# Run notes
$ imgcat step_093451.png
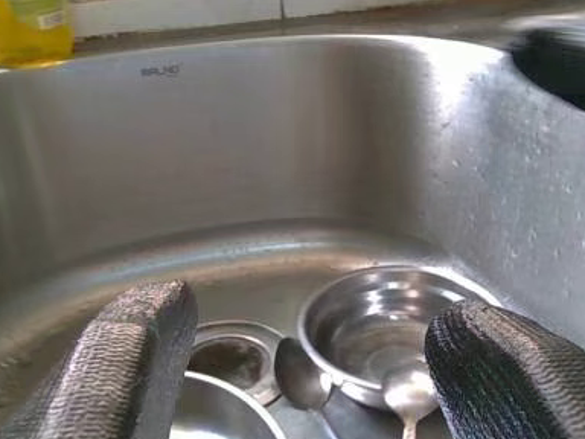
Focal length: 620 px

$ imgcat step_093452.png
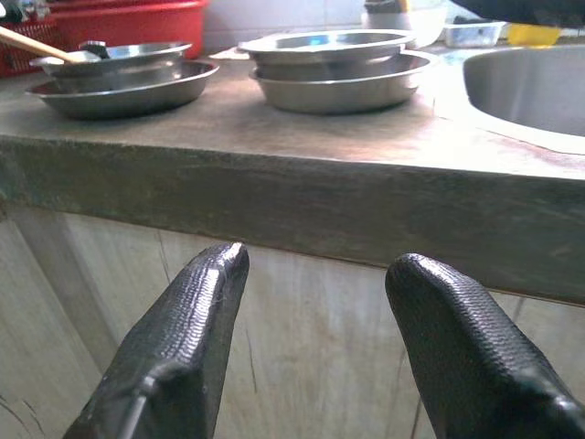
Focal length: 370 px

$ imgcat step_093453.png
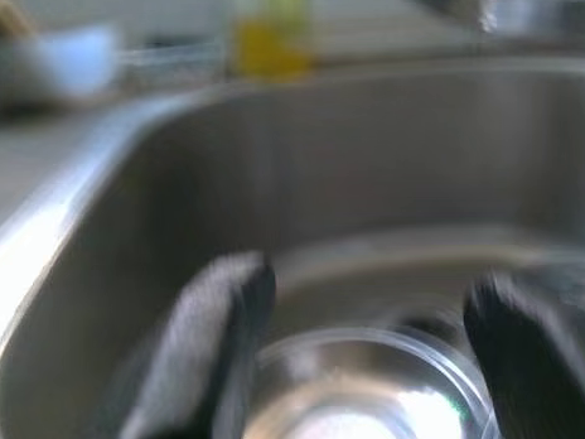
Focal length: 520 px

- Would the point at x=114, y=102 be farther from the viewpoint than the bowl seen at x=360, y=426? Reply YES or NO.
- YES
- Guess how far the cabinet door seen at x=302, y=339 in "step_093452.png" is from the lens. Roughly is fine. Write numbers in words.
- thirty-six centimetres
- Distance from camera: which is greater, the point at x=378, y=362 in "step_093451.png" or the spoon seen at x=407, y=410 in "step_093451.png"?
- the point at x=378, y=362 in "step_093451.png"
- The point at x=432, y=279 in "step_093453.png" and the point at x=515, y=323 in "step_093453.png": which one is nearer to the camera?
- the point at x=515, y=323 in "step_093453.png"
